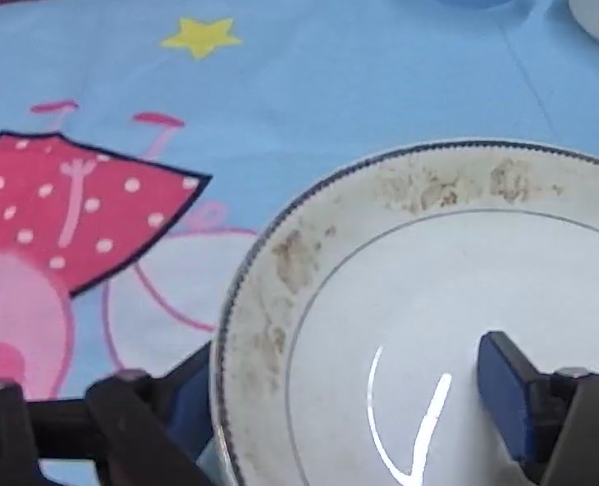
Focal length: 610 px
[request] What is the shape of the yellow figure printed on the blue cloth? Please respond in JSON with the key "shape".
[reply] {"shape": "star"}
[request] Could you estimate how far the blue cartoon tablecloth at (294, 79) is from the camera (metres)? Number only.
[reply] 0.313
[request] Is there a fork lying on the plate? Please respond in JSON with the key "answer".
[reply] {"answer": "no"}
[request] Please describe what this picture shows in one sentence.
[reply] A white plate with a decorated rim rests on a light blue cloth printed with pink cartoon figures, while the dark jaws of a gripper are visible at the lower edge of the view.
